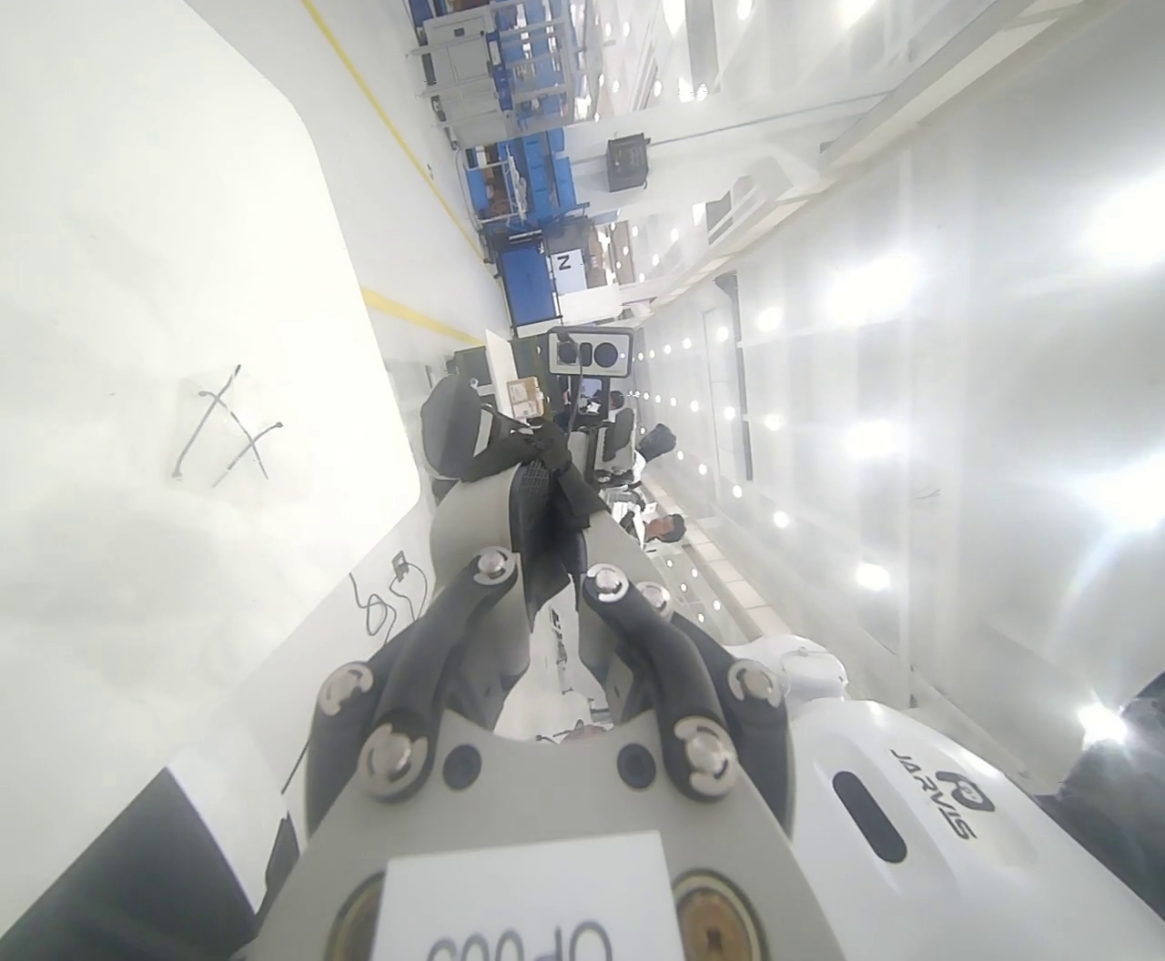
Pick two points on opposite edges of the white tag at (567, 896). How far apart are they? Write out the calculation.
Real size ~ 3.3 cm
Edges: (383, 896), (672, 896)
Apparent size = 672 - 383 = 289 px
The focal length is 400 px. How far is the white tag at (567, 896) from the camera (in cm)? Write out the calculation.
Depth = focal length * real size / apparent size = 400 * 3.3 / 289 = 4.6 cm
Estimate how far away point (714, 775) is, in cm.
5.6
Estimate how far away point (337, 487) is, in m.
0.498
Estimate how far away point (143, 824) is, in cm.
47.1
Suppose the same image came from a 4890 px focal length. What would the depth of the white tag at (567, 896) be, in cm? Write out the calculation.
Depth = focal length * real size / apparent size = 4890 * 3.3 / 289 = 55.8 cm
